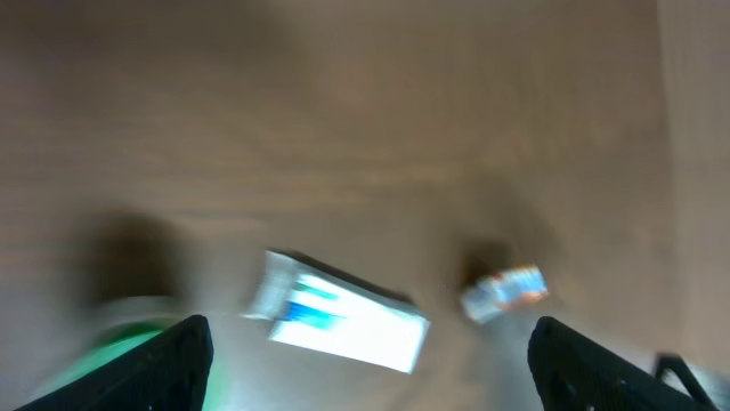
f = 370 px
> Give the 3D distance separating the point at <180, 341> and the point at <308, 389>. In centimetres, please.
23.7
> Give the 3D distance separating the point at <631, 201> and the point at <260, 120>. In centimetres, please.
61.1
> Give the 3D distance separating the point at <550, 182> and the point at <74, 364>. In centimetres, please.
48.5
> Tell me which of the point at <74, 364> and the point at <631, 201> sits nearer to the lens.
point at <74, 364>
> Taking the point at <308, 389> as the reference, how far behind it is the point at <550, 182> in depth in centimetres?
17.2
